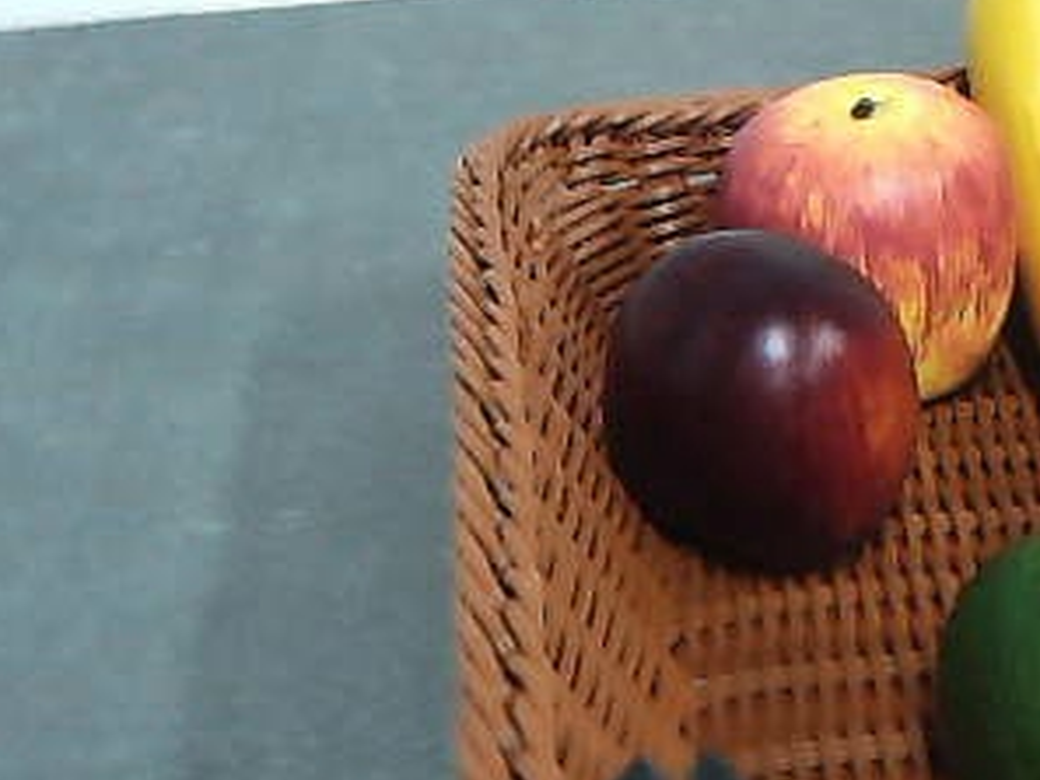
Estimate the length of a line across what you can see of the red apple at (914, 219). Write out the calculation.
True size ≈ 6.9 cm
Opposite edges: (778, 98), (1008, 303)
Apparent size = sqrt((1008 - 778)^2 + (303 - 98)^2) = 308 px
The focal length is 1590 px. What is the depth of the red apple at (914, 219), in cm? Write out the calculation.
Depth = focal length * true size / apparent size = 1590 * 6.9 / 308 = 35.6 cm
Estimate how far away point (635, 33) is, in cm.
64.8
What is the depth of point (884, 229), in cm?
33.6
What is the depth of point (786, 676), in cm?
30.1
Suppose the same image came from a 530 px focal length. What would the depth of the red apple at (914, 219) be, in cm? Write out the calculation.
Depth = focal length * true size / apparent size = 530 * 6.9 / 308 = 11.9 cm
